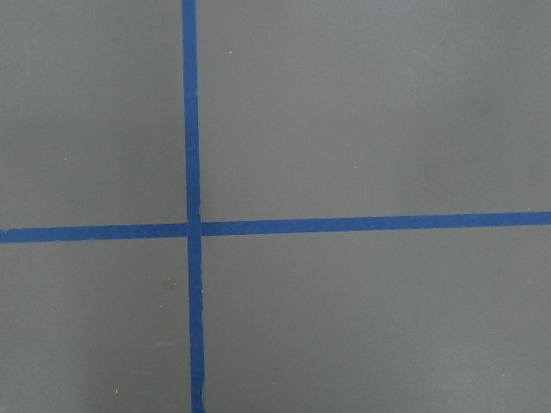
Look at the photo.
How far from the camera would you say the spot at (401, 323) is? It's roughly 297 millimetres from the lens.
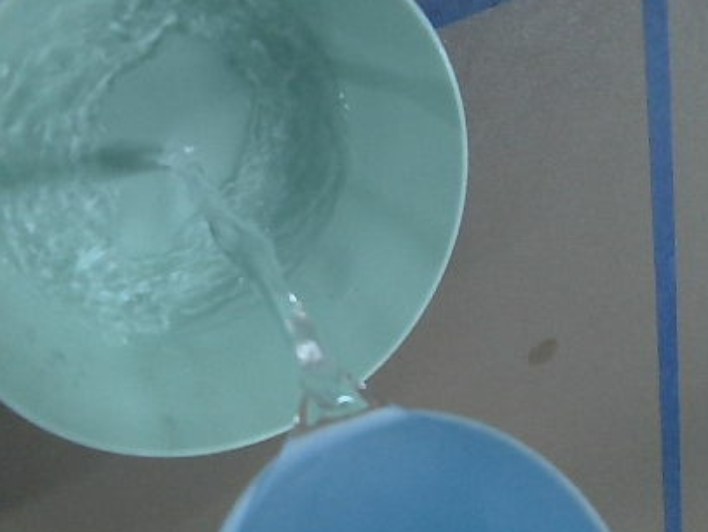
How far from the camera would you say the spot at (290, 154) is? It's roughly 213 millimetres from the lens.
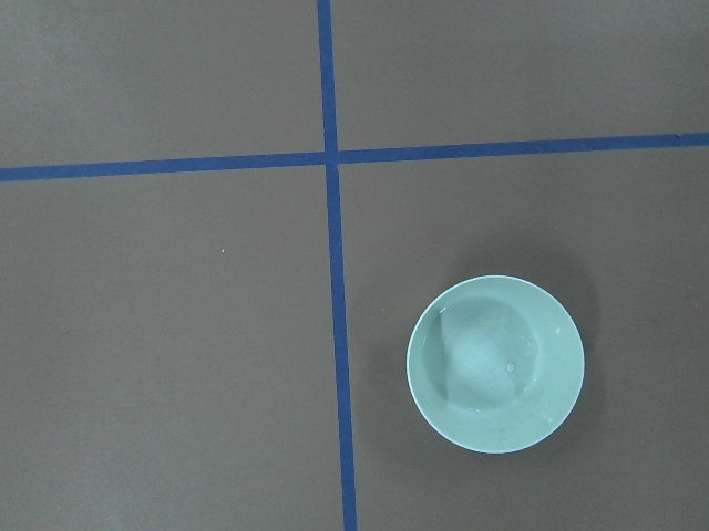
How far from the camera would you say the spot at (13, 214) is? It's roughly 397 millimetres from the lens.
